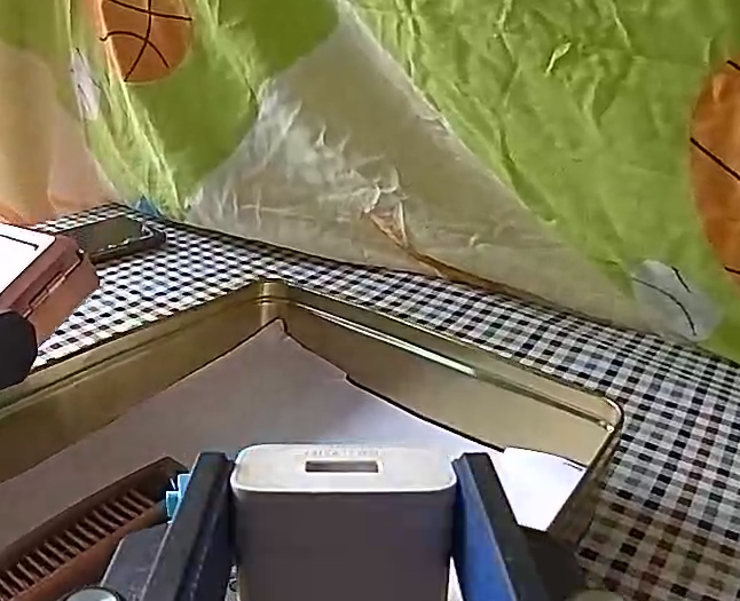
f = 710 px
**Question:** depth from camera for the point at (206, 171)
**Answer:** 53.8 centimeters

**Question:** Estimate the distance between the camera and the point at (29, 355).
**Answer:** 15.7 centimeters

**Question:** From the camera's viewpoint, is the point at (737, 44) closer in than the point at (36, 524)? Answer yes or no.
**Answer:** no

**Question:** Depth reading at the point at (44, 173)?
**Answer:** 66.7 centimeters

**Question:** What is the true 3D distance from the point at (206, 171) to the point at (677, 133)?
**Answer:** 34.9 centimeters

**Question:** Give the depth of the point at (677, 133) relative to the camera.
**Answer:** 36.7 centimeters

